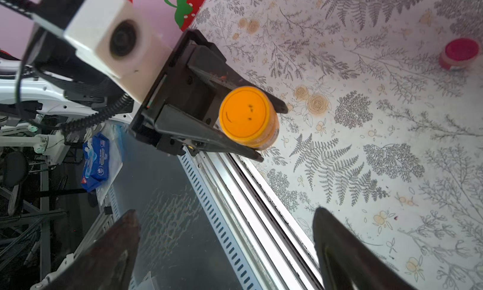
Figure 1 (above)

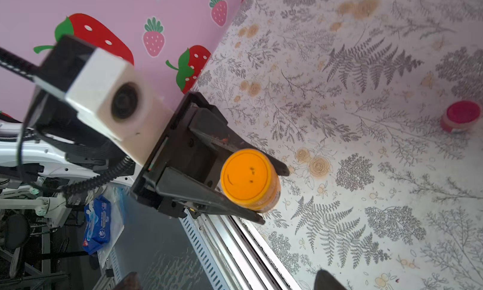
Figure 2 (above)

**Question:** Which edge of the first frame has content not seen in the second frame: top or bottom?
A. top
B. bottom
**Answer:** B. bottom

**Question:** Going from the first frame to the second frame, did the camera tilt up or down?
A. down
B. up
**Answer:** B. up

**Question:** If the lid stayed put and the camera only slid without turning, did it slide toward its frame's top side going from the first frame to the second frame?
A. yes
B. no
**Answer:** A. yes

